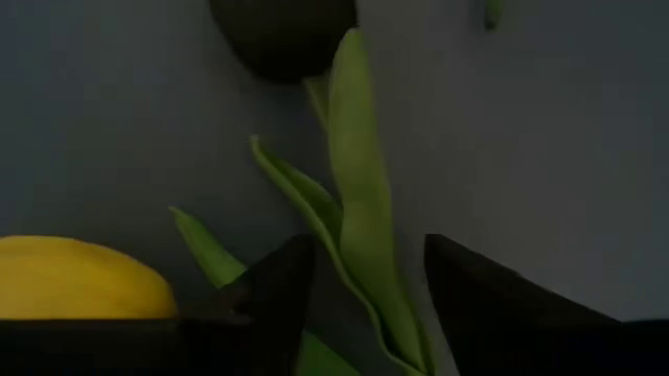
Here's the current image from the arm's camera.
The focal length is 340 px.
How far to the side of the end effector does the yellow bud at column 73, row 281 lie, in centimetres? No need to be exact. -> Left 6cm
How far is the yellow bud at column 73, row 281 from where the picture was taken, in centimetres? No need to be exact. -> About 6cm
